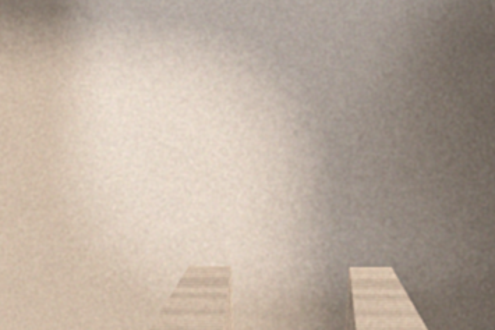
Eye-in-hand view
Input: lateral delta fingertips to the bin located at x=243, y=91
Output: 0.6 in left.
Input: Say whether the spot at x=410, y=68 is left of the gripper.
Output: No.
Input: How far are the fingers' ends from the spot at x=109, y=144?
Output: 4.4 in.
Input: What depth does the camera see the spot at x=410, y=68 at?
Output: 10.0 in.
